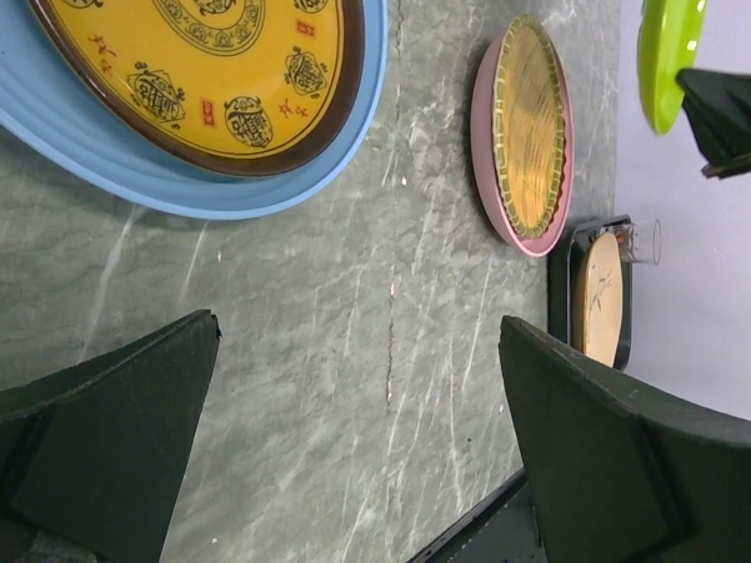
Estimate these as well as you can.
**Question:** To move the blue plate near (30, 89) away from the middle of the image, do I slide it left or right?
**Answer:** Left.

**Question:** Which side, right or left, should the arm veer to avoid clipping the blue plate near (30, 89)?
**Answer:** Right.

